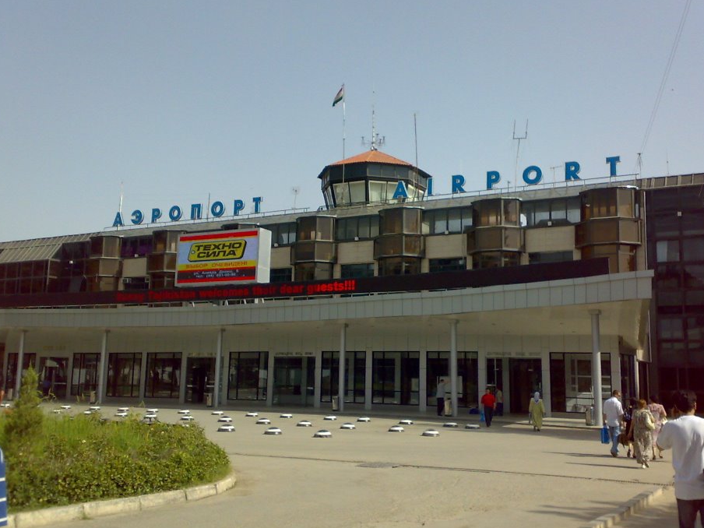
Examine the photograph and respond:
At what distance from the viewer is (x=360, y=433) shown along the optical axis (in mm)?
26111

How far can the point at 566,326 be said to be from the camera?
1411 inches

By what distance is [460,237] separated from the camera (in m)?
45.7

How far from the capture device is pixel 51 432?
12789 mm

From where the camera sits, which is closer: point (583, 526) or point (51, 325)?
point (583, 526)

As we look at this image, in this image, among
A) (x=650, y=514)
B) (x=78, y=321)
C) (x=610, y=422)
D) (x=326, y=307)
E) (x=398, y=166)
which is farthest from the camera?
(x=398, y=166)

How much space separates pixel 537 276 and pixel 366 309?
8.89 meters

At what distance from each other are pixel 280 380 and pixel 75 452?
36450 mm

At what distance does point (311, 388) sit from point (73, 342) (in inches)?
834

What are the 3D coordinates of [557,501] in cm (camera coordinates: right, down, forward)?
(344, 397, 1177)

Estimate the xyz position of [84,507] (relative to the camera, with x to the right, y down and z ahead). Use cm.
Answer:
(-371, 338, 990)

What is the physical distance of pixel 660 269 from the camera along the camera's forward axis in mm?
49957

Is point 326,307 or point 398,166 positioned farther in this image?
point 398,166

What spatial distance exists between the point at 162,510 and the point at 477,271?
24437 mm

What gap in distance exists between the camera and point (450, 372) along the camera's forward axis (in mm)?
38192

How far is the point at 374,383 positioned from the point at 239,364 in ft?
33.4

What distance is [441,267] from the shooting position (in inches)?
1814

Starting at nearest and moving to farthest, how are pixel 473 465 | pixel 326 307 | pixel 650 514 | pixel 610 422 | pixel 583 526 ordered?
pixel 583 526 < pixel 650 514 < pixel 473 465 < pixel 610 422 < pixel 326 307

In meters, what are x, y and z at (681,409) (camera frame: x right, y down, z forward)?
(3.52, 1.55, 7.47)

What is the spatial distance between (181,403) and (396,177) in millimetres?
23055

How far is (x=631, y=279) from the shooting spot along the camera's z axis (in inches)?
1077

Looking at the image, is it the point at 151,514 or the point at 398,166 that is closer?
the point at 151,514

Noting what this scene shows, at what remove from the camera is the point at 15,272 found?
63.0 metres
